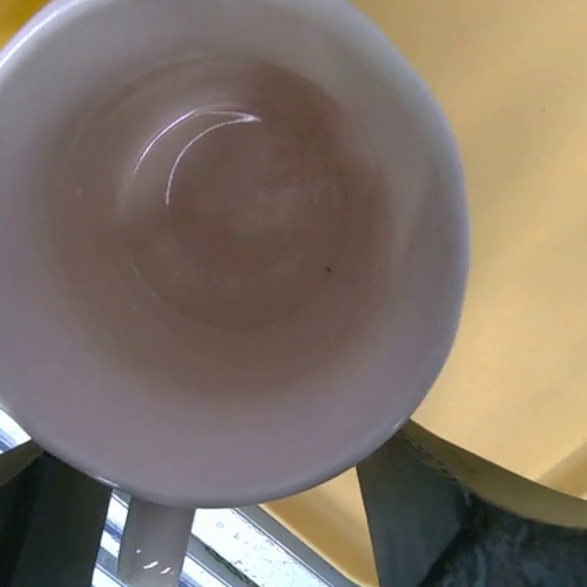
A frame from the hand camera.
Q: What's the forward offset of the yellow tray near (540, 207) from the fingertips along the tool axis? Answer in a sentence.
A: Depth-wise, along the approach, the yellow tray near (540, 207) lies in front of the fingers by 5.3 centimeters.
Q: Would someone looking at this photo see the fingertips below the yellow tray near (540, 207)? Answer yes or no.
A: Yes.
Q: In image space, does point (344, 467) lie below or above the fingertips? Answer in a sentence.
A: Point (344, 467) appears below the fingertips in the photo.
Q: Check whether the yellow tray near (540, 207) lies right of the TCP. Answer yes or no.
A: yes
